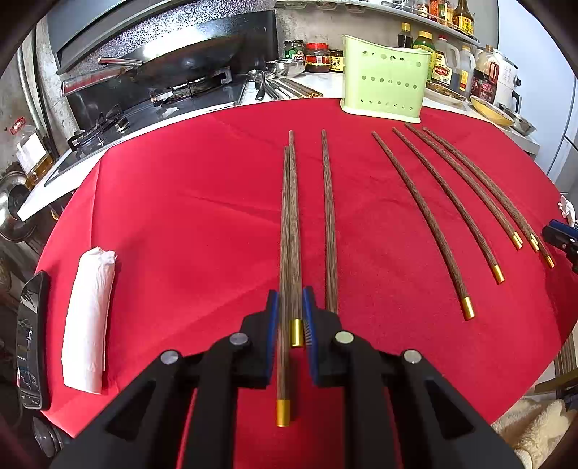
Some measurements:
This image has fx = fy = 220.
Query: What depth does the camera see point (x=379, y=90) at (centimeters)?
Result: 26.6
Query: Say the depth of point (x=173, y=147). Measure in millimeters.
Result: 278
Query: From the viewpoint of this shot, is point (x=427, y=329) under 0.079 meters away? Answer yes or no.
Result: no
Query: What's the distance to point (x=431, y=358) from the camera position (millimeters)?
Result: 100
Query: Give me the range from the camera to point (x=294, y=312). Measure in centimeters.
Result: 12.5
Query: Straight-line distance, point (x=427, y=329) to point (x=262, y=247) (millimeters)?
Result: 126
